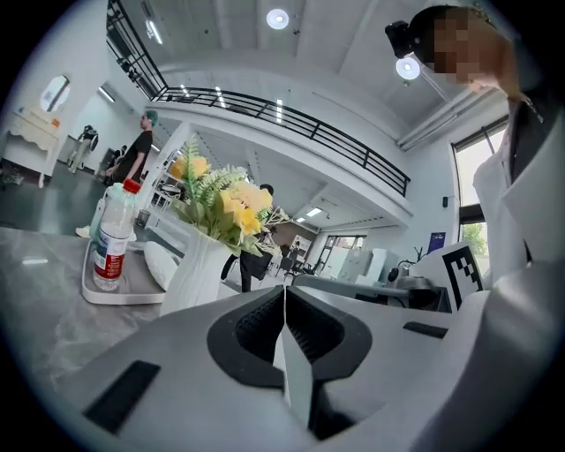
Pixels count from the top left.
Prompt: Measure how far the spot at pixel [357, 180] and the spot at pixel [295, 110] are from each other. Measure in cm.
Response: 213.8 cm

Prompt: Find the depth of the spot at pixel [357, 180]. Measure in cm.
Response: 235.3 cm

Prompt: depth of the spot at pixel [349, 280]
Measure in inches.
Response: 119.7 in

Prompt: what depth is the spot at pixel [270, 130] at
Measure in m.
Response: 2.206 m

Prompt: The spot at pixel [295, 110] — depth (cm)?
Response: 255.4 cm

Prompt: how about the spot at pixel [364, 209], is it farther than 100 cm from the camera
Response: yes

